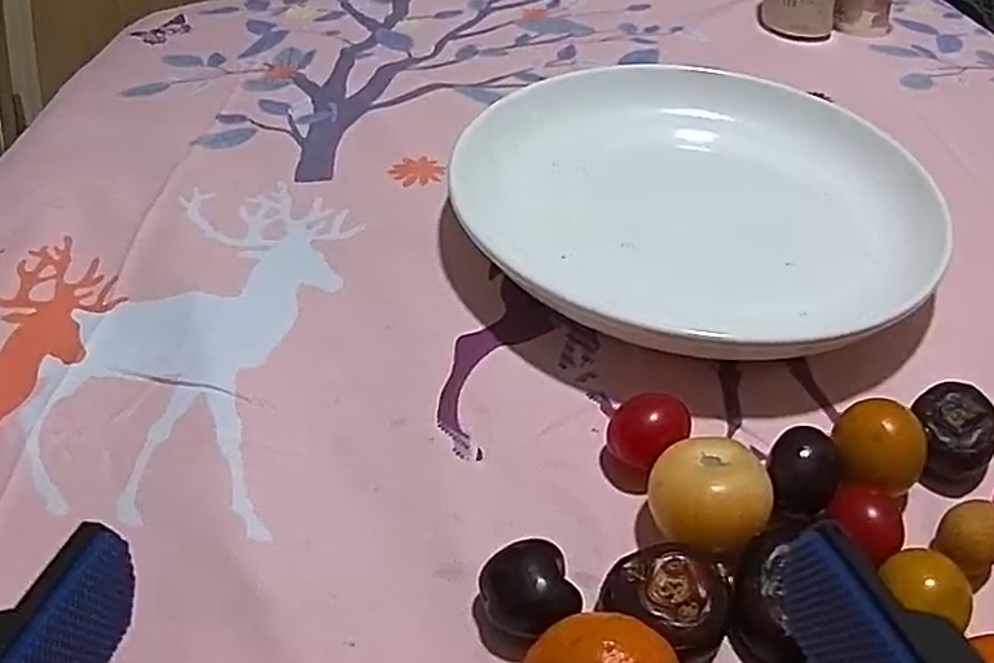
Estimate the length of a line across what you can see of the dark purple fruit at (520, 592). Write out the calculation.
Real size ≈ 2.8 cm
Endpoints: (483, 611), (564, 570)
Size in the image = √((564 - 483)² + (611 - 570)²) = 91 px
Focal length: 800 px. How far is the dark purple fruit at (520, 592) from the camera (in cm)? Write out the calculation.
Depth = focal length · real size / size in the image = 800 · 2.8 / 91 = 24.6 cm
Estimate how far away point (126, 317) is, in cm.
36.4
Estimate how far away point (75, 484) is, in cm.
28.4
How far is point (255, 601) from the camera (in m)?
0.247
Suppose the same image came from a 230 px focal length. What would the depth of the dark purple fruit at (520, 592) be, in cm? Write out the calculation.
Depth = focal length · real size / size in the image = 230 · 2.8 / 91 = 7.1 cm
